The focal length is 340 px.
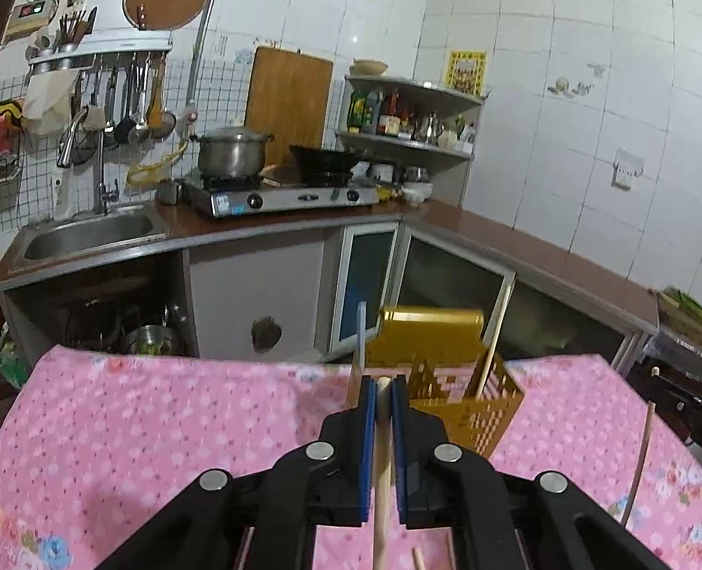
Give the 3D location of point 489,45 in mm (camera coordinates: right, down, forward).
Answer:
(735, -1366, 1447)

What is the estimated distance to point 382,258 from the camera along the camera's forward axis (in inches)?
58.58

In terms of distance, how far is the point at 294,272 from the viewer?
126.9cm

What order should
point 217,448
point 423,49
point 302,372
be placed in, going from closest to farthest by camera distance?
point 217,448
point 302,372
point 423,49

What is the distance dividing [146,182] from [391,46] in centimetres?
154.2

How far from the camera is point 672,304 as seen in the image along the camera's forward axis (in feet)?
2.990

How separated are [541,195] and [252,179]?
52.80 inches

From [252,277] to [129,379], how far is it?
0.782 metres

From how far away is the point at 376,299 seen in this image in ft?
5.211

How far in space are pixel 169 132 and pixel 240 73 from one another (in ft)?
1.332

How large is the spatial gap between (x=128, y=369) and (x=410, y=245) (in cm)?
124.0

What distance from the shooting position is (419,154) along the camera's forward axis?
188.0 cm

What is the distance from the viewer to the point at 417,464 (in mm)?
72

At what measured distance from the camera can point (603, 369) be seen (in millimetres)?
537

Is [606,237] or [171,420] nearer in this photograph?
[171,420]

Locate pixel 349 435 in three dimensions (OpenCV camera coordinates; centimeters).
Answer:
(-0.1, 3.8, 8.2)

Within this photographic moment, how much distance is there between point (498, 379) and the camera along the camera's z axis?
0.319 m

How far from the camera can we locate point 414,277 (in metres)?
1.490

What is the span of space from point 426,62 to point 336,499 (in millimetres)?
2291

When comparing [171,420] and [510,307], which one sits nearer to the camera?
[171,420]

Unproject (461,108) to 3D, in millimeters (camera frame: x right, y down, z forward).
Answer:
(592, -997, 1654)

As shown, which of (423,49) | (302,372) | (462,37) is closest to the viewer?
(302,372)

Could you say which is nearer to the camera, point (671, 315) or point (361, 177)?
point (671, 315)
